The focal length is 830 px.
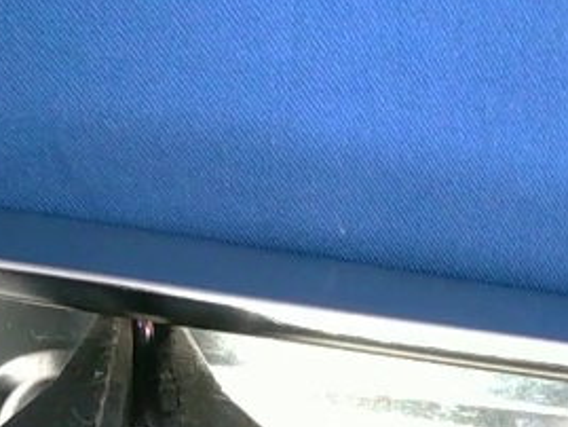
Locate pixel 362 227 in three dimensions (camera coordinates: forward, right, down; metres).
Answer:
(0.148, 0.013, 0.002)

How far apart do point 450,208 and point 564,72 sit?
1.14 inches

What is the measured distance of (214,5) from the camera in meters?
0.132

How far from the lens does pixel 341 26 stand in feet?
0.450

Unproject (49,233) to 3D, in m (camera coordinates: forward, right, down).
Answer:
(0.130, -0.038, 0.003)

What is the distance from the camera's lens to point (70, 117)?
133mm

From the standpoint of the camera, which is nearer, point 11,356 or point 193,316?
point 193,316

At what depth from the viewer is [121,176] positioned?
13.7cm

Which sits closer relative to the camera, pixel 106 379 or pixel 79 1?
pixel 106 379

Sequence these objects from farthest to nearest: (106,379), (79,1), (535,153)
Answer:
(535,153), (79,1), (106,379)

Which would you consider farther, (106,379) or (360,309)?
(360,309)

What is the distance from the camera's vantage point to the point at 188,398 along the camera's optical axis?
10.2 centimetres

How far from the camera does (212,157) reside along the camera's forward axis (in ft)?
0.458

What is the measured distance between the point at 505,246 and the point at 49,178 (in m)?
0.081

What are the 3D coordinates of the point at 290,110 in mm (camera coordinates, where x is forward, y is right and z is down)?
(140, 1, -17)

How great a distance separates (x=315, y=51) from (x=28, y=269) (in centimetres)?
5.8

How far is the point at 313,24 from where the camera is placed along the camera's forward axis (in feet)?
0.447

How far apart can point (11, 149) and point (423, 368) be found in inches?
3.33

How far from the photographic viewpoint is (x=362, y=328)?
132 mm

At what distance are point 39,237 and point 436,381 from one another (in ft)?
0.260

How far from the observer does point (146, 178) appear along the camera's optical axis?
0.454 feet

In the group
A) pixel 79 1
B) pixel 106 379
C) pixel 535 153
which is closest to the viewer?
pixel 106 379

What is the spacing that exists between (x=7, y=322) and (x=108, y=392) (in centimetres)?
4.9
